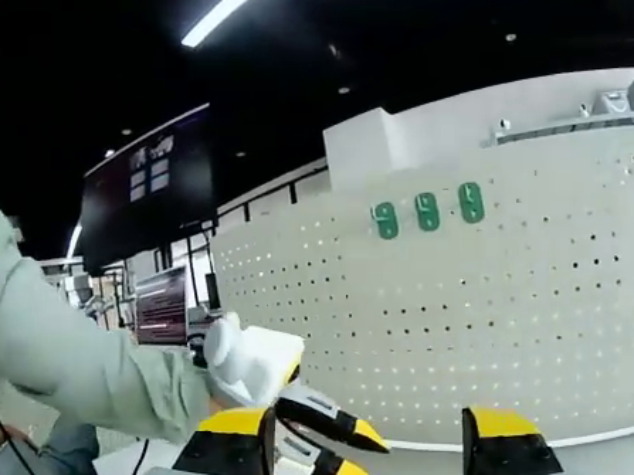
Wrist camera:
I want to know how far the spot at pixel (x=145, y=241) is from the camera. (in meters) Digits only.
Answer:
0.75
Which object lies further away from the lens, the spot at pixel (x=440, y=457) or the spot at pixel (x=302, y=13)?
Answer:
spot at pixel (x=302, y=13)
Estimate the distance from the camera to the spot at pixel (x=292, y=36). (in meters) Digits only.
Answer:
2.00
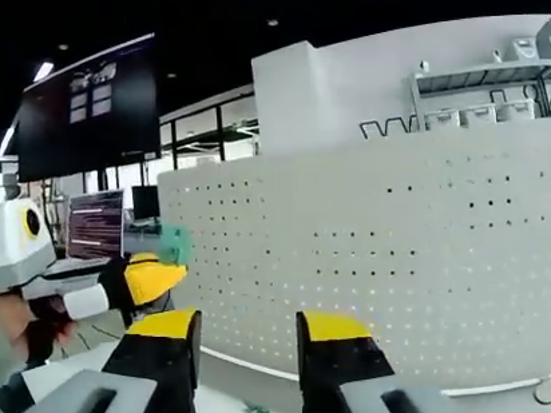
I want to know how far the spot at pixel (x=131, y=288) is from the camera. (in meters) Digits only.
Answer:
0.18
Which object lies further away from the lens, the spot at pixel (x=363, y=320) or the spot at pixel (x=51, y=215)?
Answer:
spot at pixel (x=51, y=215)
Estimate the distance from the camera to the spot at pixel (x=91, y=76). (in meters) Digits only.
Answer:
0.62
